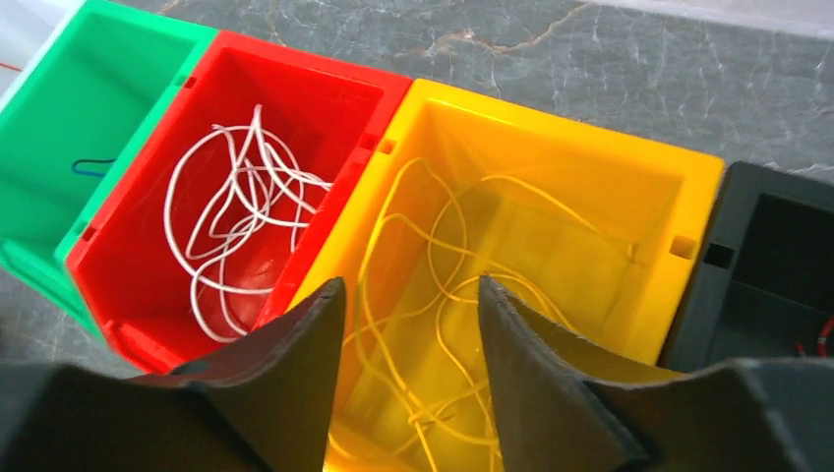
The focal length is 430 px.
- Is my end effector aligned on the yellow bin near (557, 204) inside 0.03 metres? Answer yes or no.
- no
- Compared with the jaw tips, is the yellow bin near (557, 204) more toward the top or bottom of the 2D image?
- top
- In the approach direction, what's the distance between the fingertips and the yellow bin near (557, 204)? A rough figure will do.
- roughly 0.05 metres
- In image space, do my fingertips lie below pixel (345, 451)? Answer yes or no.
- no
